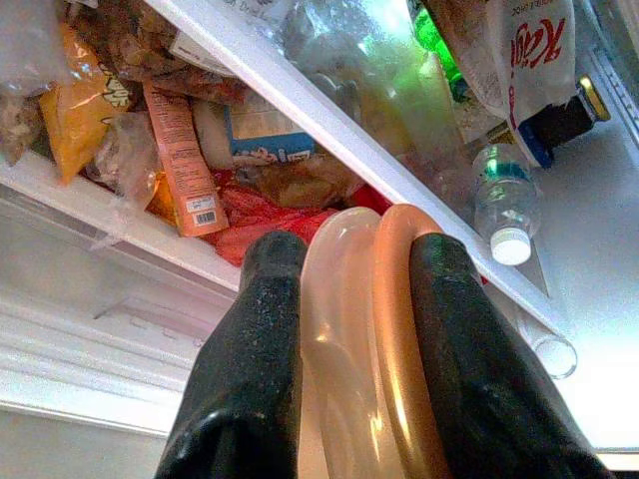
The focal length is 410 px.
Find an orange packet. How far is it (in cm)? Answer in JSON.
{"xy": [201, 215], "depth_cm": 37.0}
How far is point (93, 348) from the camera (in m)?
0.549
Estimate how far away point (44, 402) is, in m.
0.495
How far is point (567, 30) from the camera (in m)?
0.390
